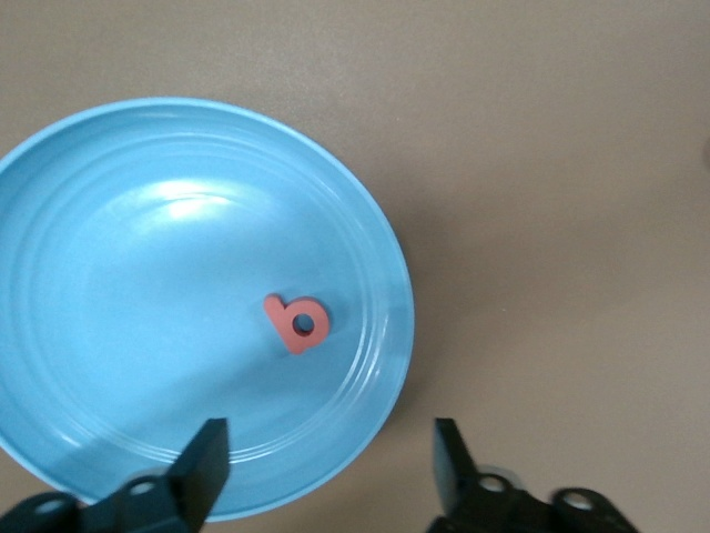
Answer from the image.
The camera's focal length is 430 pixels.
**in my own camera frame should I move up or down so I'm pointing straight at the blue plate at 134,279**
up

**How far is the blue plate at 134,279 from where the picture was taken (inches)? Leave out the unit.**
7.9

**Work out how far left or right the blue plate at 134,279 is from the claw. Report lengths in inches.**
left 3.7

